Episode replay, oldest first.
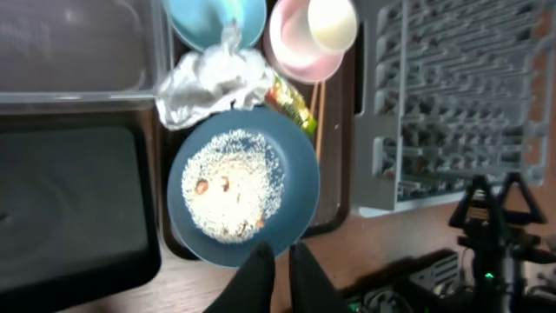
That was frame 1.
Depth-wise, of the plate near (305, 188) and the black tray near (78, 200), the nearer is the black tray.
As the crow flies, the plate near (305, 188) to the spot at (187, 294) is eight inches.
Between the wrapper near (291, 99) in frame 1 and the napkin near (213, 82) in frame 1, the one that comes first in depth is the napkin.
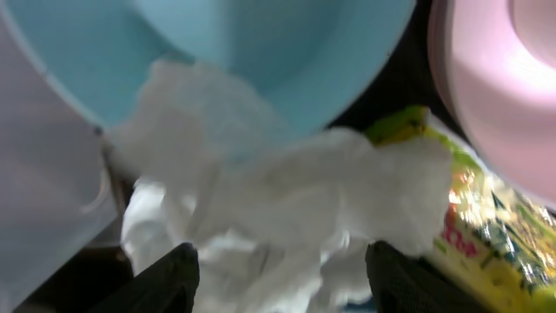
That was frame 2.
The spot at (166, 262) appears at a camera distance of three inches.
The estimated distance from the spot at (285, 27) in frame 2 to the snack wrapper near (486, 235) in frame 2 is five inches.
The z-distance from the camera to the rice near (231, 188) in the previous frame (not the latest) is fifteen inches.
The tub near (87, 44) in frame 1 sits twelve inches from the camera.
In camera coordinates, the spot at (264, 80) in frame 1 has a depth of fourteen inches.
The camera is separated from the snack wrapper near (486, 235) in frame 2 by five inches.
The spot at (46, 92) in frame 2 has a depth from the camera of five inches.
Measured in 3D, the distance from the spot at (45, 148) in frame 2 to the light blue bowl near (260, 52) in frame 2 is five inches.
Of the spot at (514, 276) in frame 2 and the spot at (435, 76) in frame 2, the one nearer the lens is the spot at (435, 76) in frame 2.
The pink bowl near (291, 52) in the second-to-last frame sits fifteen inches from the camera.
